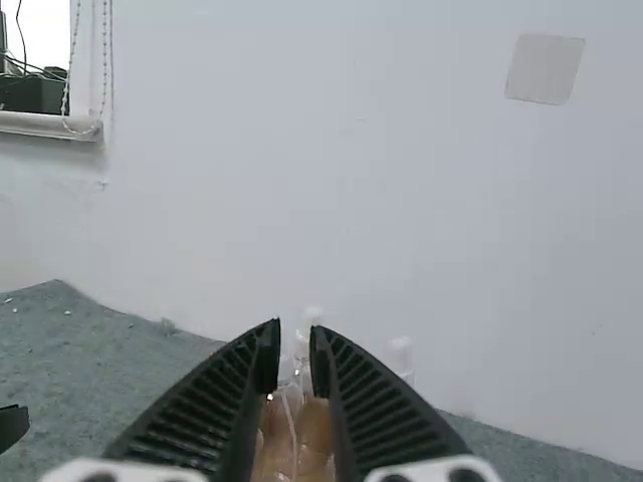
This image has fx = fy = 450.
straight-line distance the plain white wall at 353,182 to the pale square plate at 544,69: 0.258 m
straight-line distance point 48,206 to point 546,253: 0.863 m
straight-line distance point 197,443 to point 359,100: 0.559 m
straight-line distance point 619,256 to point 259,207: 0.468 m
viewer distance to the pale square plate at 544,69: 0.507 m
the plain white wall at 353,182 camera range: 0.614 m
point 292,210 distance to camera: 0.661 m
